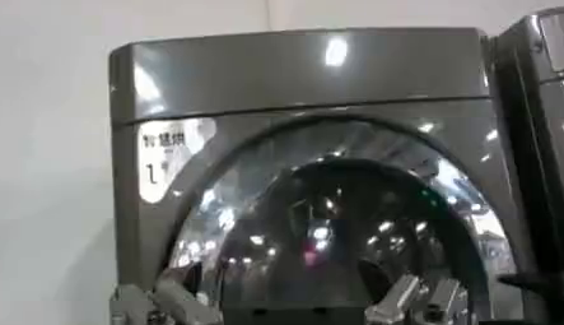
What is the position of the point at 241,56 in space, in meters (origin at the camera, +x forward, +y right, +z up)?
(0.677, -0.066, 0.169)

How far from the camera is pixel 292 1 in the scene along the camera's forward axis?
1.581 metres

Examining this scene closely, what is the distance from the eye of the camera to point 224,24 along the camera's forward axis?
1518 mm

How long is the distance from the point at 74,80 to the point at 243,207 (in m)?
1.059

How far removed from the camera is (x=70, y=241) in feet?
4.103

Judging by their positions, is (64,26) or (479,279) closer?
(479,279)

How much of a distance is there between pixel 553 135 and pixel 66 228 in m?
1.271

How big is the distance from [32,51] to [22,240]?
62.8 centimetres

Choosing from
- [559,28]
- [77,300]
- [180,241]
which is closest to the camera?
[180,241]

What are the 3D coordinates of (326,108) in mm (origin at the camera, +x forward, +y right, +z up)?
(680, 70, 85)

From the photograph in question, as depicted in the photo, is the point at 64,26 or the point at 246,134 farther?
the point at 64,26

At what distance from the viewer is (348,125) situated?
2.211 ft

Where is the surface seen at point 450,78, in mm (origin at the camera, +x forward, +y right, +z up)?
(735, 287, 144)

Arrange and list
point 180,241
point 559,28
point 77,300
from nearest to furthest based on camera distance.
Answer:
point 180,241, point 559,28, point 77,300

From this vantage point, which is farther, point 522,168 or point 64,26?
point 64,26

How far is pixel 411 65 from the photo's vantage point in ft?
2.372

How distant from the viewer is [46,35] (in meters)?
1.405

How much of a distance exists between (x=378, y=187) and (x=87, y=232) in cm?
97.2

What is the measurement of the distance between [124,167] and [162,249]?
0.454ft

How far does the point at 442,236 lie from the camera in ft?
2.242

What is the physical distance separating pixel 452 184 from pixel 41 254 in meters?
1.163

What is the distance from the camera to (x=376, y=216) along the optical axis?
678mm

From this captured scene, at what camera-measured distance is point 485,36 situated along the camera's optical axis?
0.778 meters
